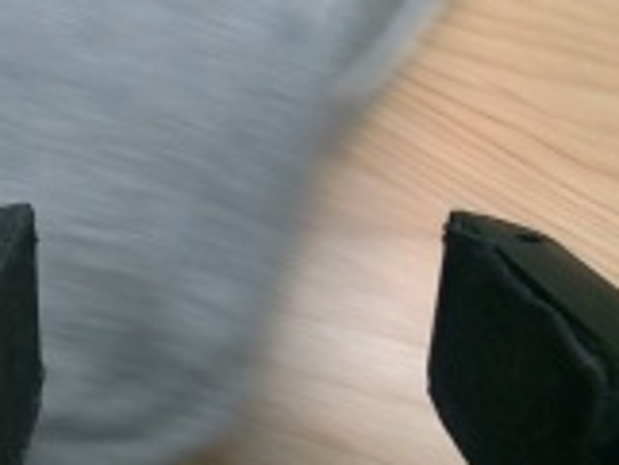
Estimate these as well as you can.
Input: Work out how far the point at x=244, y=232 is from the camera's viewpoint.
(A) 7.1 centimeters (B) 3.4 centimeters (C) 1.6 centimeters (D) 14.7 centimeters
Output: (D)
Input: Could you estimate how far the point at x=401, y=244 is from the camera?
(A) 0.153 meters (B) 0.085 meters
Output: (A)
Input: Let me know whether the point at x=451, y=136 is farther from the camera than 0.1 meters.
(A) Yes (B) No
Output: (A)
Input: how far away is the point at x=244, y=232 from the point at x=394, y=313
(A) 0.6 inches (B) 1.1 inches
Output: (B)
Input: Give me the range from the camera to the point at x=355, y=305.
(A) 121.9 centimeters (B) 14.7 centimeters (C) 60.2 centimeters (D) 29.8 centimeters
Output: (B)
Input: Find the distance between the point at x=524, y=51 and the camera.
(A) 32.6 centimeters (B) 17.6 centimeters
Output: (B)
